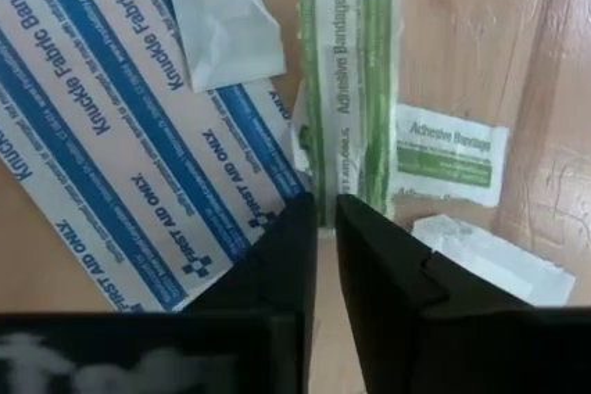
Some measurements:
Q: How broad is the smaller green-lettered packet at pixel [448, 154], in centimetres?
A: It's about 2.1 cm across.
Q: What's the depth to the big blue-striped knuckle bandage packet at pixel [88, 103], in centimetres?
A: Somewhere near 9.0 cm.
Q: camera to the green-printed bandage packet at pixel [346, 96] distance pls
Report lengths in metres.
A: I'd say 0.105 m.
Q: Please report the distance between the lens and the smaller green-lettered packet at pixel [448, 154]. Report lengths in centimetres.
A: Close to 11.5 cm.
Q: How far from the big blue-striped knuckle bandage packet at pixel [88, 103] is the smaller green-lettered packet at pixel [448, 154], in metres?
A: roughly 0.085 m
